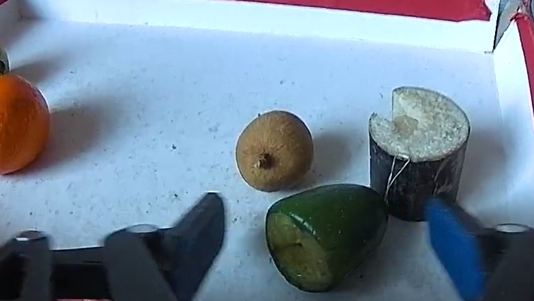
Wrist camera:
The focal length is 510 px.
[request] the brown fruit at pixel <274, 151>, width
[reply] It's about 2.9 cm across.
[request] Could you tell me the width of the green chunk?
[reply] Around 3.9 cm across.
